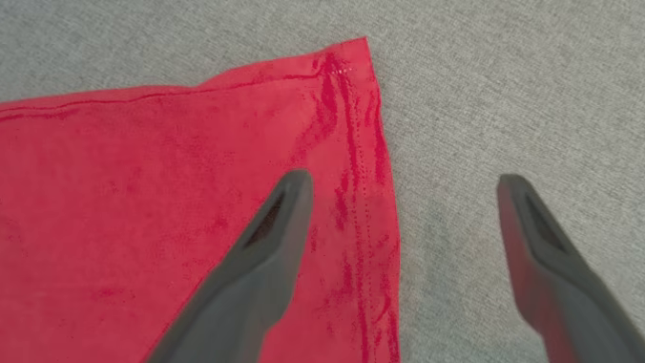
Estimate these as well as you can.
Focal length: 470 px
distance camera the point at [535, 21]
20.7 centimeters.
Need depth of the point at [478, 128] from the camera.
20.5 centimeters.
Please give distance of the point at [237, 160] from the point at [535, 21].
15.3 centimeters.
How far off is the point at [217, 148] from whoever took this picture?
21.5 centimeters.
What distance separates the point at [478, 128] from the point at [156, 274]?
15.5 centimeters.
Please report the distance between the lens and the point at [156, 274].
21.7 centimeters.
